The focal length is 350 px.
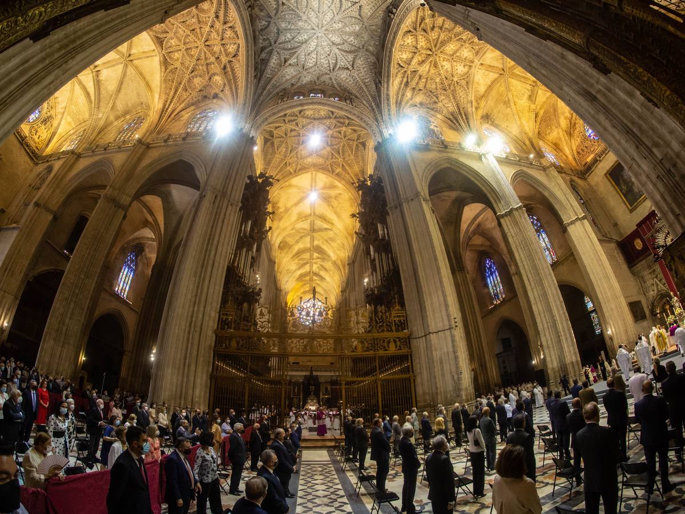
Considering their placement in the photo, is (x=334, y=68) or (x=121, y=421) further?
(x=334, y=68)

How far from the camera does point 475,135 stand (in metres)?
18.2

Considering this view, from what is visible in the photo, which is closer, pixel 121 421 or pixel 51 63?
pixel 51 63

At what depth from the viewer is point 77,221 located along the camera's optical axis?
58.9 feet

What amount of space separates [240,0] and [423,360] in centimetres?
1677

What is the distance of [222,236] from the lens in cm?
1345

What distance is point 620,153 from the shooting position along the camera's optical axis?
6520mm

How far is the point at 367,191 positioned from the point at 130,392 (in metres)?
15.5

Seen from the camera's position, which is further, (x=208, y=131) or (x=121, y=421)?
(x=208, y=131)

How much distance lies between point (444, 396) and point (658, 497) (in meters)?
8.21

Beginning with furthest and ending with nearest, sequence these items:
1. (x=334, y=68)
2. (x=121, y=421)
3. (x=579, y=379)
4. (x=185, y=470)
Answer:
1. (x=334, y=68)
2. (x=579, y=379)
3. (x=121, y=421)
4. (x=185, y=470)

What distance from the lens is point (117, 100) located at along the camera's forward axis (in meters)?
17.2

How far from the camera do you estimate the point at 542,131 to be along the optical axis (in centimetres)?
1982

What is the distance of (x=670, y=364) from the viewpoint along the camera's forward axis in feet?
14.8

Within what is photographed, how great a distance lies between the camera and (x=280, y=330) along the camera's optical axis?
13.4m

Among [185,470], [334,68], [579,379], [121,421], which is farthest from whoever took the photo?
[334,68]

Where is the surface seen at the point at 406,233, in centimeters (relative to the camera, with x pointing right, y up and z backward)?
(258, 95, -1459)

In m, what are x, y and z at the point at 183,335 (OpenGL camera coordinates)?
(-5.21, -2.56, -11.39)

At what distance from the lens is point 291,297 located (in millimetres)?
38328

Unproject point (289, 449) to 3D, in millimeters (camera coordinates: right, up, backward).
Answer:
(-993, -3585, -6563)

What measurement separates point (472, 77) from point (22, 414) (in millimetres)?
21110

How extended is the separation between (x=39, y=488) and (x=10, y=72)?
258 inches

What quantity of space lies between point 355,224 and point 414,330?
1587cm
